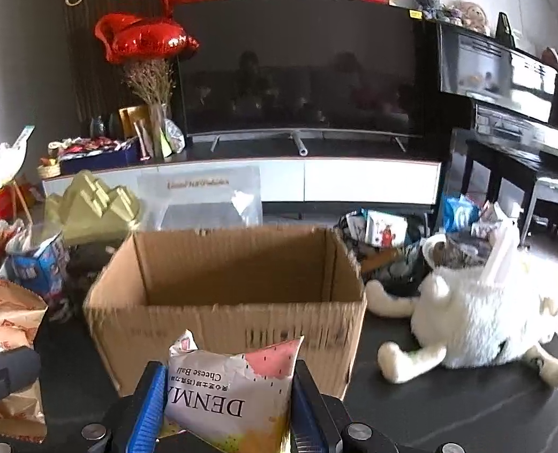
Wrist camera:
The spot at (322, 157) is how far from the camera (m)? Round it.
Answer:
Around 1.40m.
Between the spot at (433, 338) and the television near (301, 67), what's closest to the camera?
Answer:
The spot at (433, 338) is closest.
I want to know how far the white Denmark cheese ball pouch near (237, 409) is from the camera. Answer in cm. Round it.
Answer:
About 10cm.
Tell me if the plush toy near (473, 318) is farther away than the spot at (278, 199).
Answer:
No
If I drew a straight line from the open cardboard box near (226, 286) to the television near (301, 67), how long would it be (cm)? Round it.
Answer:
Roughly 141cm in a straight line.
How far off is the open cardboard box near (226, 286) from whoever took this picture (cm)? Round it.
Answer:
About 39cm.
